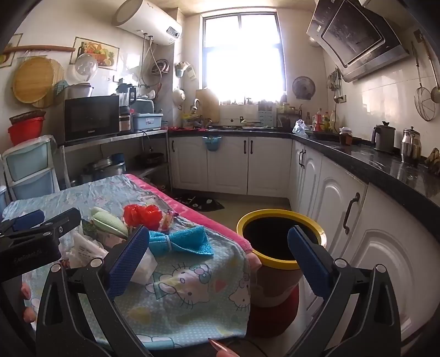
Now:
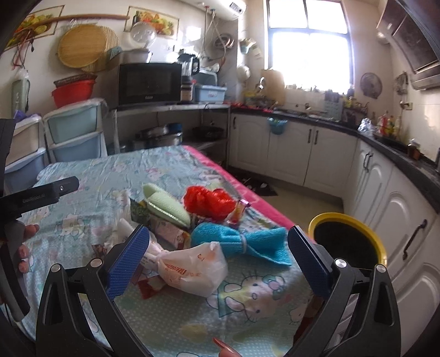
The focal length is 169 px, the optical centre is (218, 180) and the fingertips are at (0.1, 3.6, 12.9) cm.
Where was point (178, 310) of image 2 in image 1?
[125, 298]
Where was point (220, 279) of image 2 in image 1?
[151, 269]
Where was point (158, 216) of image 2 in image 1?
[103, 230]
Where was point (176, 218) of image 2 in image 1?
[115, 229]
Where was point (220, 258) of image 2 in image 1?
[149, 253]
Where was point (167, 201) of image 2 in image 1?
[109, 217]
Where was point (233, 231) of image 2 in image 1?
[160, 233]
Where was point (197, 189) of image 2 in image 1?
[131, 206]
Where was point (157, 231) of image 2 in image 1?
[104, 243]
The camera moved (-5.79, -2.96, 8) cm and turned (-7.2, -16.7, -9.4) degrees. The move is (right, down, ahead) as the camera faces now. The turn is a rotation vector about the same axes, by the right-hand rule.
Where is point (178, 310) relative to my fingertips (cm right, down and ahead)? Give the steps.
In image 1: (125, 298)
Lens distortion: large, but it has little effect on this depth
With the camera's turn undone = (125, 298) rotated by (7.2, 16.7, 9.4) degrees = (173, 248)
Disparity in y = 248 - 310 = -62 px
Pixels from centre = 248 - 180 = 68 px
Depth = (focal length * move down - pixels from centre * move ahead) / disparity = (169 * (-2.96) - 68 * 8) / (-62) = (-500.24 - 544) / (-62) = -1044.24 / (-62) = 16.8 cm
Right of the camera: about -5.2 cm
Down from the camera: about 17.1 cm
Offset = (right, down, depth) - fingertips = (-5.2, 17.1, 16.8) - (0.1, 3.6, 12.9) = (-5.3, 13.5, 3.9) cm
Would the fingertips close on that exact spot? no
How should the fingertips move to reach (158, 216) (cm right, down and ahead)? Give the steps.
In image 1: (103, 230)
Lens distortion: too large to triangulate
Estimated depth: about 26.9 cm
Right of the camera: about -10.1 cm
Down from the camera: about 6.2 cm
Offset = (right, down, depth) - fingertips = (-10.1, 6.2, 26.9) - (0.1, 3.6, 12.9) = (-10.2, 2.6, 14.0) cm
Would the fingertips close on that exact spot? no
